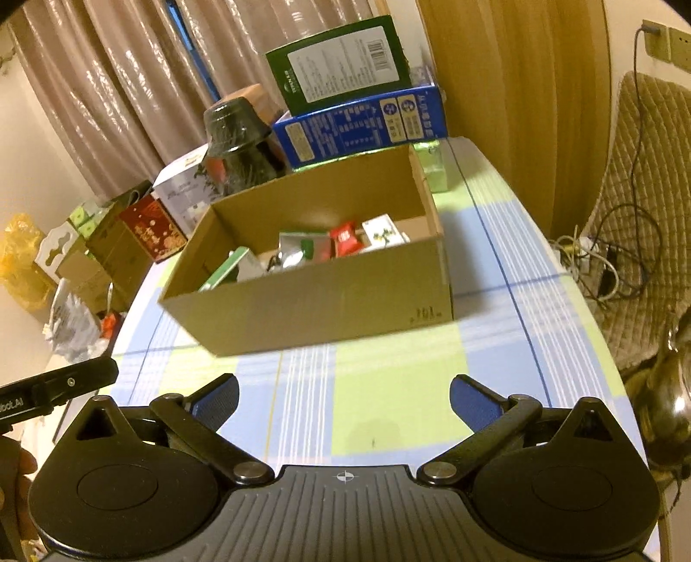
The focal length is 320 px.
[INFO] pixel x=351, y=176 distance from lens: 44.5 cm
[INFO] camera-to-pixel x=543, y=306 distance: 32.9 cm
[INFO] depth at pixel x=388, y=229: 41.7 cm
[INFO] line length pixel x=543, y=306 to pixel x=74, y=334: 146.7 cm
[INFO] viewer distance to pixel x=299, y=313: 35.0 cm
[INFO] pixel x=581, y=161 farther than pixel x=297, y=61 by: 26.9 cm
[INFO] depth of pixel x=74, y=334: 95.9 cm
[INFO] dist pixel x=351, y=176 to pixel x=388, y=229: 10.1 cm
